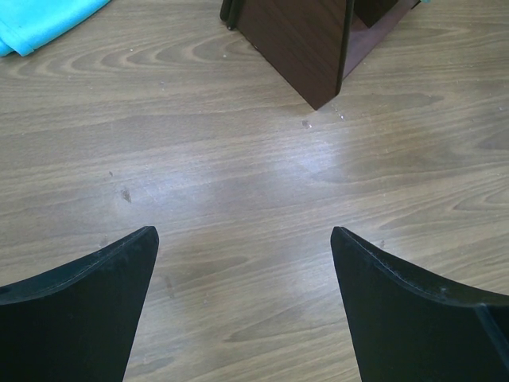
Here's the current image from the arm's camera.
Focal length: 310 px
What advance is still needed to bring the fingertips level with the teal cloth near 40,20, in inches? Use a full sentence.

Only counting the approach direction, the teal cloth near 40,20 is forward of the fingertip plane by 8.3 inches.

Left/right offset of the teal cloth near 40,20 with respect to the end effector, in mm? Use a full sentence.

The sideways correction needed to align the end effector with the teal cloth near 40,20 is 185 millimeters to the left.

